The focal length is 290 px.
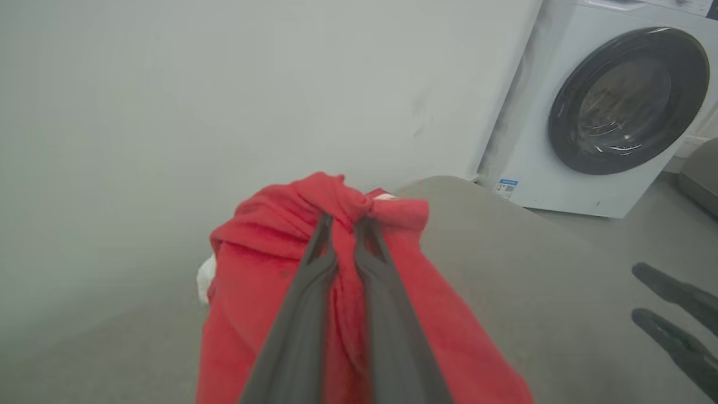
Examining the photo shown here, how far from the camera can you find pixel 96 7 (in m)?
0.288

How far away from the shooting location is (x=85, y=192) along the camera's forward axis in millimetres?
365

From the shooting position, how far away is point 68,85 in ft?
1.000

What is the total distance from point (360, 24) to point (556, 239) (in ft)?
1.657

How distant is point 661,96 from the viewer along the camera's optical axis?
2.505ft

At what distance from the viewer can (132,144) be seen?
0.373 meters

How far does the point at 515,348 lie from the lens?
1.033ft

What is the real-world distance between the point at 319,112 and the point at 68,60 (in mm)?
336

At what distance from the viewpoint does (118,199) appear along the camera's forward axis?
15.52 inches

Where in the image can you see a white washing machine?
[624, 99]

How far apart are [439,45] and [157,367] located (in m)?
0.728

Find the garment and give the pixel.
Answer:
[263, 277]

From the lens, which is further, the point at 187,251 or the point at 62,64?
the point at 187,251

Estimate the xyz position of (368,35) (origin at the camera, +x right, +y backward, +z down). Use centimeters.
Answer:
(1.7, -51.6, -29.9)

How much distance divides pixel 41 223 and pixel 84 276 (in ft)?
0.343

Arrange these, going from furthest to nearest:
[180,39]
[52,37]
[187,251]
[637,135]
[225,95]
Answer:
[637,135], [187,251], [225,95], [180,39], [52,37]

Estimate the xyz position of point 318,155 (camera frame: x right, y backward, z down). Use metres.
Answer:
(-0.082, -0.578, -0.092)

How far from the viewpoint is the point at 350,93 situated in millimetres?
552
